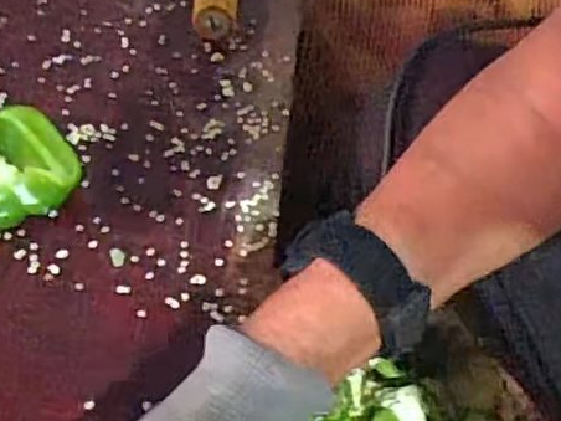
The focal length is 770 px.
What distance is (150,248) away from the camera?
0.445 meters

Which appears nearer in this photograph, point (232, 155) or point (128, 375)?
point (128, 375)

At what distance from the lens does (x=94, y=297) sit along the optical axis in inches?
16.71

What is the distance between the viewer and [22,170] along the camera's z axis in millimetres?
448

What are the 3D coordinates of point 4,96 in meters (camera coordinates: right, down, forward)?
(-0.183, -0.076, 0.508)

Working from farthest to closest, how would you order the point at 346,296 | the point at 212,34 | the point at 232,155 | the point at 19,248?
the point at 212,34
the point at 232,155
the point at 19,248
the point at 346,296

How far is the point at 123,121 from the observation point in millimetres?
504

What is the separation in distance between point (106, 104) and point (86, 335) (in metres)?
0.170

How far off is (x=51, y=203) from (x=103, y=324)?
0.084 m

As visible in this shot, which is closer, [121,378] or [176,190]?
[121,378]

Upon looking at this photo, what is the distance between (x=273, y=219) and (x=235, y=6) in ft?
0.603

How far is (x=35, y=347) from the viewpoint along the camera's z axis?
15.93 inches

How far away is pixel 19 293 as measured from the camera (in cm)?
42.4

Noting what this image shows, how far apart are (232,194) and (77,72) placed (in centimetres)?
14.9

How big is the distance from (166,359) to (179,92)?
19.6cm

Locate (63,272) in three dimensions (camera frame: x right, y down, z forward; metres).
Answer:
(-0.121, 0.035, 0.432)

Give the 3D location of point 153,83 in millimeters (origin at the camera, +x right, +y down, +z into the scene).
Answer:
(-87, -87, 526)

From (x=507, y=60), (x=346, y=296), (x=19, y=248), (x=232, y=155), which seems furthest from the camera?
(x=232, y=155)

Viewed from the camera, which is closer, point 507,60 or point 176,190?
point 507,60

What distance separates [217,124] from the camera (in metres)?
0.507

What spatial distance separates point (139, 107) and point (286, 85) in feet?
0.339

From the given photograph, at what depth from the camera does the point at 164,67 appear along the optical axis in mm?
535

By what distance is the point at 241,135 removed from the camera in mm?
506
